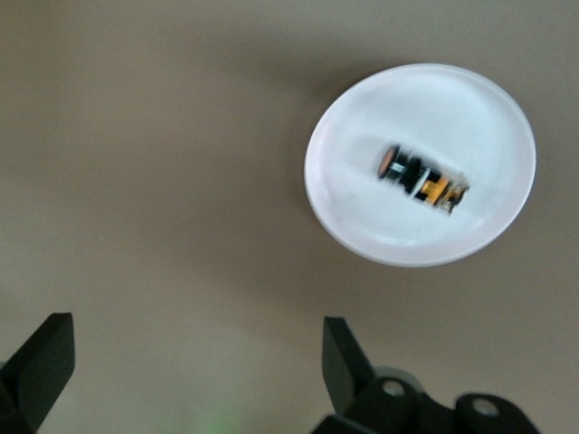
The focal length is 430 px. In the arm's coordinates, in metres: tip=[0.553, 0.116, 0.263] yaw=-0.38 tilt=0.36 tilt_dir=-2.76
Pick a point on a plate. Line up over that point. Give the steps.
Plate: pixel (438, 110)
Spot straight below the gripper: (288, 140)
Error right in the picture: about 0.124 m
Error up in the picture: about 0.038 m
Picture right, in the arm's axes = (cos(yaw), sin(yaw)) = (cos(-0.38), sin(-0.38)) = (0.929, -0.371)
Picture up, in the arm's axes = (-sin(yaw), cos(yaw)) = (0.371, 0.929)
Move = error right * picture right + error up * picture up = 0.124 * (0.929, -0.371) + 0.038 * (0.371, 0.929) = (0.129, -0.011) m
Target = tip + move = (0.553, 0.116) + (0.129, -0.011) = (0.682, 0.105) m
Distance to move = sqrt(0.129^2 + (-0.011)^2) = 0.129 m
Lined up to begin with (within 0.02 m)? 0.129 >= 0.02, so no
